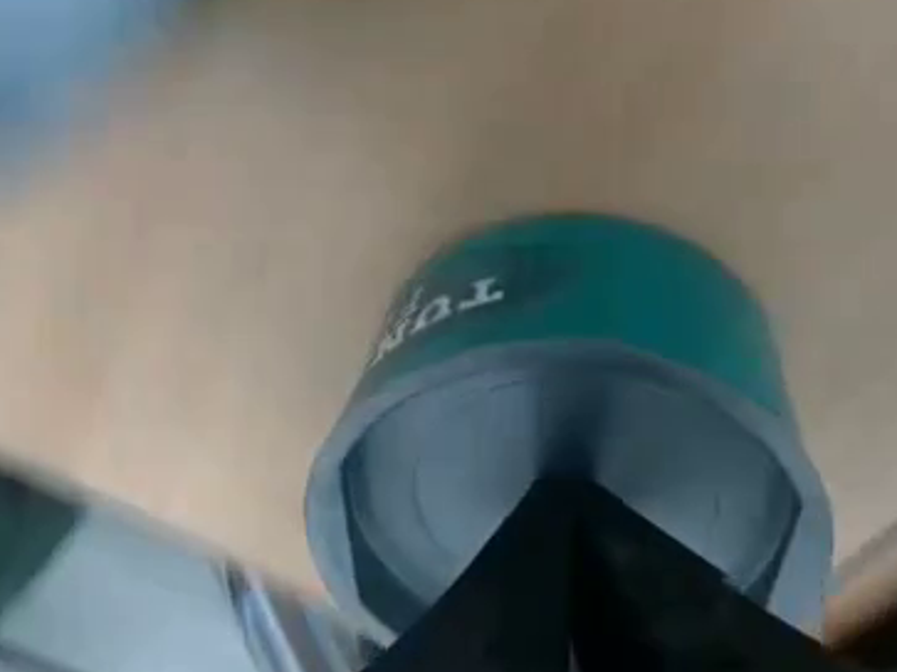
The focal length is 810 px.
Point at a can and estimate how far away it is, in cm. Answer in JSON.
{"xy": [572, 357], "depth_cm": 9.2}
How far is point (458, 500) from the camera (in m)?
0.115
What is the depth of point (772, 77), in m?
0.086
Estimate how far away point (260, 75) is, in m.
0.093
